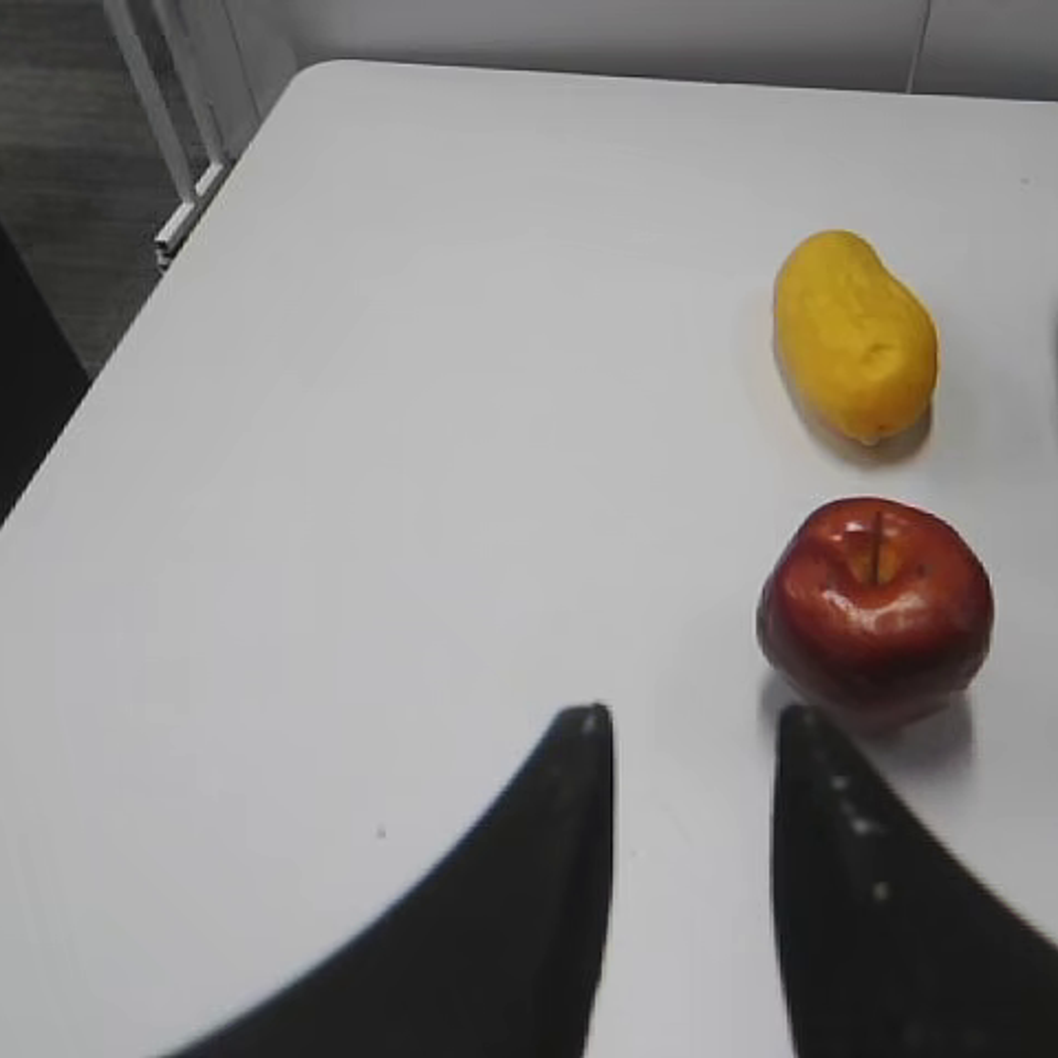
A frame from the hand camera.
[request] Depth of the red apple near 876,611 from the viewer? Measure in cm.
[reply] 32.0
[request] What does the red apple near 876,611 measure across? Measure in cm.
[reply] 6.7
